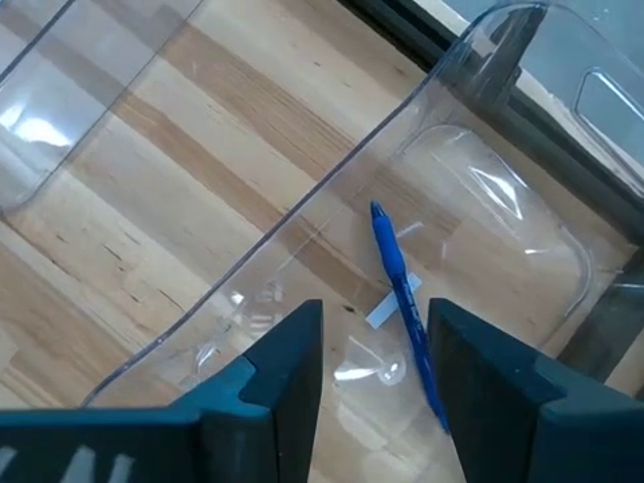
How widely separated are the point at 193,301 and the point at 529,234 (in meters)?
0.210

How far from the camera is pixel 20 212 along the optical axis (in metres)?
0.259

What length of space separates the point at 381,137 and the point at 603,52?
4.92 inches

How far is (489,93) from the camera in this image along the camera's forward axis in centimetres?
25.6

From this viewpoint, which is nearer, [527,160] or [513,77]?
[513,77]

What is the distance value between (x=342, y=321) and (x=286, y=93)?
0.470 feet

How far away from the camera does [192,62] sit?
0.266 meters

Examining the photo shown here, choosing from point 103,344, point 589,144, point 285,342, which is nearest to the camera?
point 285,342

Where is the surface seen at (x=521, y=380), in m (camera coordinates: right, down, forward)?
(0.031, 0.021, 0.065)

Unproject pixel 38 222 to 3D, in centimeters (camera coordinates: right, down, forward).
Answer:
(-16.6, -1.1, 25.9)

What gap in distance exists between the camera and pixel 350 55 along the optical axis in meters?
0.269

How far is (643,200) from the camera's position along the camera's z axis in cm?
25.3

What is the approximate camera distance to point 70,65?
10.37 inches

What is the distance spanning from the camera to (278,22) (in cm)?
26.8

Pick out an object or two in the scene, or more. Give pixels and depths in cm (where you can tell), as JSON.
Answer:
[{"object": "clear bins", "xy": [493, 216]}, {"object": "blue pen", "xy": [401, 305], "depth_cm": 25.5}]

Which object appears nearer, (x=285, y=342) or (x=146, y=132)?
(x=285, y=342)

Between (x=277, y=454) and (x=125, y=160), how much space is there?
0.803 ft

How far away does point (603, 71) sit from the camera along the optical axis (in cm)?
17.4
